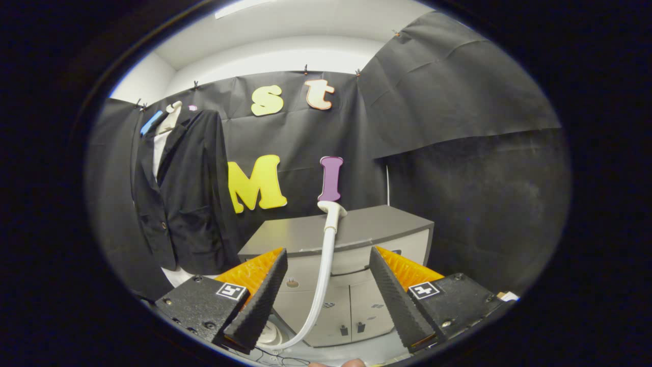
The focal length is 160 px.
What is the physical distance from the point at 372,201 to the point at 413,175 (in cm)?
35.3

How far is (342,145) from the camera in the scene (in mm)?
969

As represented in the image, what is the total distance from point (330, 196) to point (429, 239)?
0.670m

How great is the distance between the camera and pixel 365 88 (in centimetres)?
88.1

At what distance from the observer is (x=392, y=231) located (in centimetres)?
41.1

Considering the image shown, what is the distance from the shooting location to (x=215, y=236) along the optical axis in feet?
1.203

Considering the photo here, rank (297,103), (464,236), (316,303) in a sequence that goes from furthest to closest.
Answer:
(297,103), (464,236), (316,303)

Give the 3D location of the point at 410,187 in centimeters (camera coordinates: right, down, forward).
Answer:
(41.2, 1.0, 77.6)

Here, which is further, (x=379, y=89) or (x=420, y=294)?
(x=379, y=89)

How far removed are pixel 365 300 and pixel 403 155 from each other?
776 mm

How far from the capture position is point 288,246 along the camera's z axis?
379 millimetres

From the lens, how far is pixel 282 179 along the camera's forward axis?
86.4 cm

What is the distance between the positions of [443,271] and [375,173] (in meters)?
0.761

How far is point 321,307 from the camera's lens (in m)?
0.258

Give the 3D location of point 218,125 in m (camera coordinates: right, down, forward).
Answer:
(-0.384, -0.240, 0.427)

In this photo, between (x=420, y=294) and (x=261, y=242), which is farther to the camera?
(x=261, y=242)

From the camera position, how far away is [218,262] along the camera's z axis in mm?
342

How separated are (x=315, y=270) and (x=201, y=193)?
393 millimetres

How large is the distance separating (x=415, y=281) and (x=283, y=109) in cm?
103.2

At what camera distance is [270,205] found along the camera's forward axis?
2.746 feet

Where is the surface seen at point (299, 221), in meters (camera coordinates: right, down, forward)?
(-0.119, 0.156, 0.613)

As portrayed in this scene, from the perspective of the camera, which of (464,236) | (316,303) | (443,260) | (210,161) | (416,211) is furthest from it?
(416,211)

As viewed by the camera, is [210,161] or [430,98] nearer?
[210,161]
